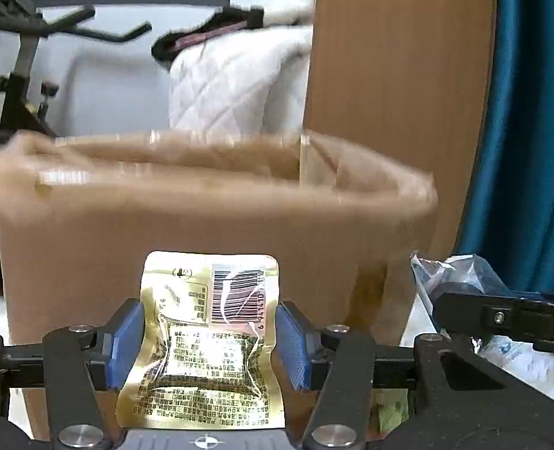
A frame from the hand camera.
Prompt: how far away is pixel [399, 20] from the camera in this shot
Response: That's 62.7 centimetres.

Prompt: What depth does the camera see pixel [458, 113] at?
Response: Close to 67.4 centimetres.

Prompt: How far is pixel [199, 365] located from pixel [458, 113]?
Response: The distance is about 68.3 centimetres.

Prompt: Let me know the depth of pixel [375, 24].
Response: Looks like 63.2 centimetres.

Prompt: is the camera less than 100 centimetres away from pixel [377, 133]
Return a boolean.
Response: True

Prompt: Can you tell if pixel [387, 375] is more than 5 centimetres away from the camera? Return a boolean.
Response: True

